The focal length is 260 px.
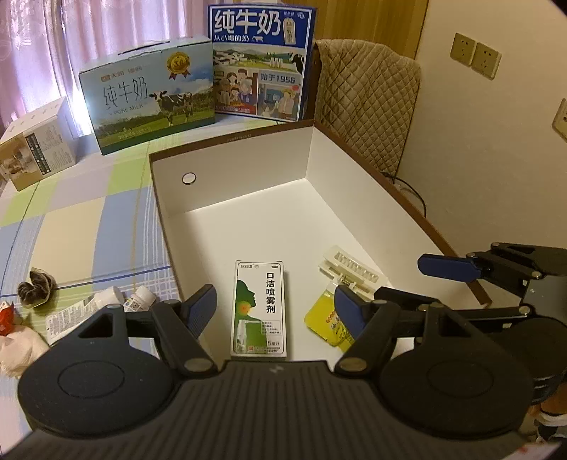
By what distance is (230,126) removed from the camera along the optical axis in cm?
56.0

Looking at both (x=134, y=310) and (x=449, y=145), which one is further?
(x=449, y=145)

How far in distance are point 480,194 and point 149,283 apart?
85.3 cm

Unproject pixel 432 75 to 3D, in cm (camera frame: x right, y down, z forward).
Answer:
(50.3, -48.6, 64.6)

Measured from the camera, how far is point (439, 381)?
0.153 feet

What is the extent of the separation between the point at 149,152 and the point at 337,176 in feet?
1.235

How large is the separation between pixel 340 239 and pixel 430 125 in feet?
2.163

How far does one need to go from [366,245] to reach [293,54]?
15.76 inches

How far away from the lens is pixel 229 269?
329mm

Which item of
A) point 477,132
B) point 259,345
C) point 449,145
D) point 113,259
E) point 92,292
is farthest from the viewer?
point 449,145

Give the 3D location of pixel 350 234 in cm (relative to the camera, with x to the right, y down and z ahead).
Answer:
(10.8, 1.3, 38.0)

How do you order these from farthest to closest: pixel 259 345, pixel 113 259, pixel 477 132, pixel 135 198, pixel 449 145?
pixel 449 145 → pixel 477 132 → pixel 135 198 → pixel 113 259 → pixel 259 345

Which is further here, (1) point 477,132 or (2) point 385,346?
(1) point 477,132

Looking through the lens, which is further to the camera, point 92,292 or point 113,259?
point 113,259

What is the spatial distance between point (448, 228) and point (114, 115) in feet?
3.302

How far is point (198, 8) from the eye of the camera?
0.928m

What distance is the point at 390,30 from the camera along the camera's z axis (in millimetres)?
581

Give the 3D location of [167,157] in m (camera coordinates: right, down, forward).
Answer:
(-0.136, -0.085, 0.302)

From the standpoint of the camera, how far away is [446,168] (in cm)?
72.3

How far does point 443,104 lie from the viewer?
25.65 inches

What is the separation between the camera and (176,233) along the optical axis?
1.173 ft

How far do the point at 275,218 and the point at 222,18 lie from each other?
0.436 meters

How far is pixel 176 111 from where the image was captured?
1.624 feet
